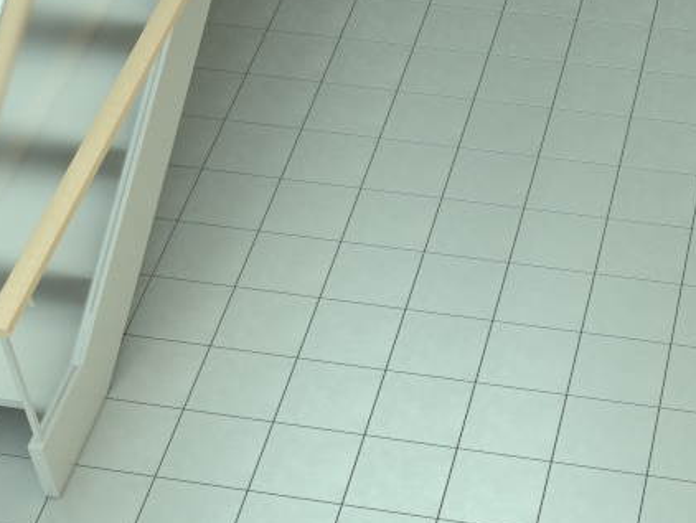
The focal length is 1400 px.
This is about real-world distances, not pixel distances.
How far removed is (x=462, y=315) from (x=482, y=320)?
77 mm

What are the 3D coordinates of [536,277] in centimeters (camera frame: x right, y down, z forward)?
(70, 5, 552)

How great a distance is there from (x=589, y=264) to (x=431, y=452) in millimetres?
1116

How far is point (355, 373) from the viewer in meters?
5.17

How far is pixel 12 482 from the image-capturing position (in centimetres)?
486

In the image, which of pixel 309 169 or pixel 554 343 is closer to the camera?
pixel 554 343

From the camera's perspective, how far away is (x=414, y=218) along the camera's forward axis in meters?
5.83

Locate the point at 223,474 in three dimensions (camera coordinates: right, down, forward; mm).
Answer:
(-425, 672, 4830)

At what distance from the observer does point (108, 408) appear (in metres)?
5.11

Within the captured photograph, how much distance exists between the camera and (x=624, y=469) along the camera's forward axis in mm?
4741

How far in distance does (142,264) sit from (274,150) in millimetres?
817

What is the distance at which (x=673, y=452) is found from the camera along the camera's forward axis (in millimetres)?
4787

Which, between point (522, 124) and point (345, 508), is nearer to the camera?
point (345, 508)

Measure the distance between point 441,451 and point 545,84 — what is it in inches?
83.1

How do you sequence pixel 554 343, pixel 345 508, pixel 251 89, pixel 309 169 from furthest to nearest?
pixel 251 89
pixel 309 169
pixel 554 343
pixel 345 508

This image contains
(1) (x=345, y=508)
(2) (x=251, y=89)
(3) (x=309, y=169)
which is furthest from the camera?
(2) (x=251, y=89)

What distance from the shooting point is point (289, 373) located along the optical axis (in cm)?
519

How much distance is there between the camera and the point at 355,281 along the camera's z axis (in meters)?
5.56

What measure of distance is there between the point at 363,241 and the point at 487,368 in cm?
83

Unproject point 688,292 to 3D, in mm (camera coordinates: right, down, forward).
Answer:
(1243, 97, 5413)

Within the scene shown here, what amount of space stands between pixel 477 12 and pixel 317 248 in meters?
1.66

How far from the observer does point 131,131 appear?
535 cm

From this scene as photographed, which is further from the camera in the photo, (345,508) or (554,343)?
(554,343)
